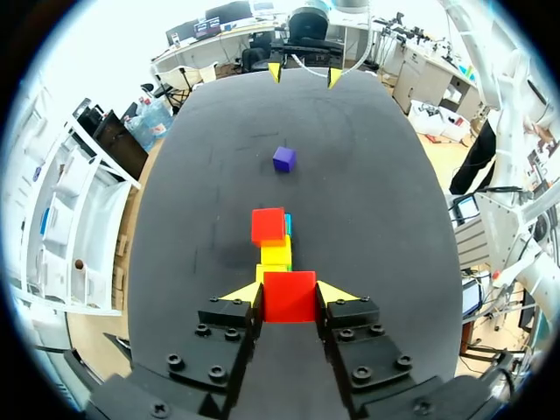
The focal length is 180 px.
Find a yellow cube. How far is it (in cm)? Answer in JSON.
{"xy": [273, 255], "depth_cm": 18.7}
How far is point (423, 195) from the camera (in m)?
0.30
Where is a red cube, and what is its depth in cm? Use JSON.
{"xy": [269, 222], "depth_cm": 16.9}
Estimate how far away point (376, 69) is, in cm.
154.6
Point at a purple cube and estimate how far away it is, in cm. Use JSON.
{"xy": [284, 157], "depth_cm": 31.1}
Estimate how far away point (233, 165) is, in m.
0.35
